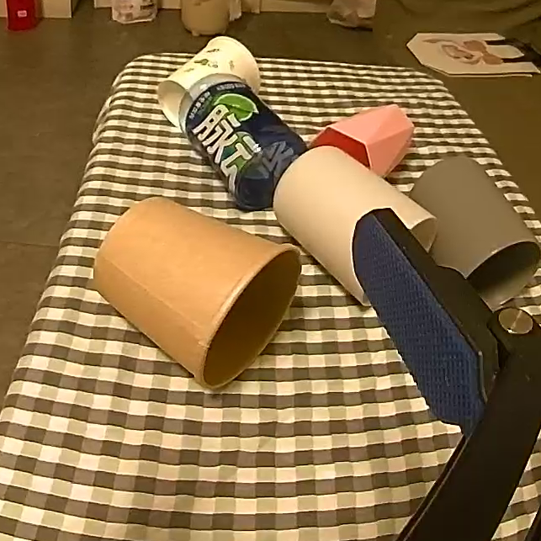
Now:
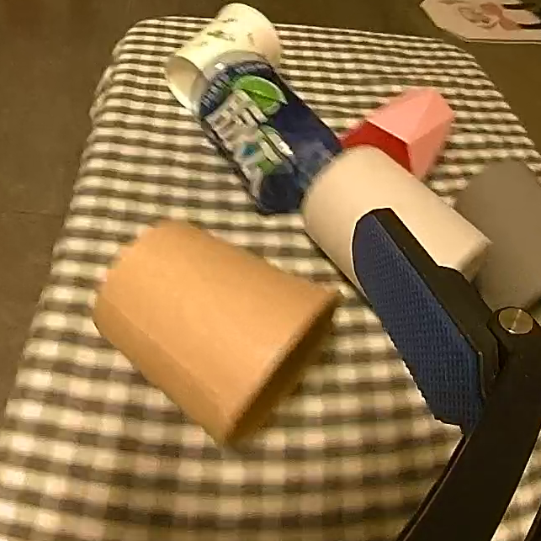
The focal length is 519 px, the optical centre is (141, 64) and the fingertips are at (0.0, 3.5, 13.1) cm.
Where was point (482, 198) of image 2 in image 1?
[434, 188]
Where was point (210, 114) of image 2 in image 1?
[195, 127]
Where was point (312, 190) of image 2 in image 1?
[280, 183]
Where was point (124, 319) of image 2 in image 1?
[117, 271]
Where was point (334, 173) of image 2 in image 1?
[299, 168]
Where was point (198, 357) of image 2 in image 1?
[181, 299]
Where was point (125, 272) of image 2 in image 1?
[120, 234]
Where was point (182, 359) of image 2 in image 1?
[166, 301]
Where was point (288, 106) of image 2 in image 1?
[260, 115]
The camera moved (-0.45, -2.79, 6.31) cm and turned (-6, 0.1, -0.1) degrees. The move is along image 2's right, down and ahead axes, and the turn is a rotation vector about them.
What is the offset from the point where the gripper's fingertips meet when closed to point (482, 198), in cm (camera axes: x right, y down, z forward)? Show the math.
Match in image 1: (434, 188)
Lens distortion: too large to triangulate
Estimated depth ≈ 25.6 cm
Right of the camera ≈ 20.5 cm
Down from the camera ≈ 8.1 cm
Offset = (right, down, depth) - fingertips = (20.5, 8.1, 25.6) - (0.0, 3.5, 13.1) = (20.5, 4.6, 12.5) cm
Between the fingers? no
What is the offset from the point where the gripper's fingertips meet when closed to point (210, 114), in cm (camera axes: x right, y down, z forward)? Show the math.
Match in image 1: (195, 127)
Lens distortion: small
Corrected for the turn = (195, 127) rotated by (6, -0.1, 0.1) degrees = (194, 72)
Disparity in y = 72 - 114 = -42 px
Pixels from centre = 72 - 64 = 8 px
Depth = (focal length × move down - pixels from centre × move ahead) / disparity = (519 × (-2.79) - 8 × 6.31) / (-42) = (-1448.01 - 50.48) / (-42) = -1498.49 / (-42) = 35.7 cm
Right of the camera = (x - centre x) × depth / focal length = (210 - 141) × 35.7 / 519 = 4.7 cm
Down from the camera = (y - centre y) × depth / focal length = (114 - 64) × 35.7 / 519 = 3.4 cm
Offset = (right, down, depth) - fingertips = (4.7, 3.4, 35.7) - (0.0, 3.5, 13.1) = (4.7, -0.1, 22.6) cm
Between the fingers? no
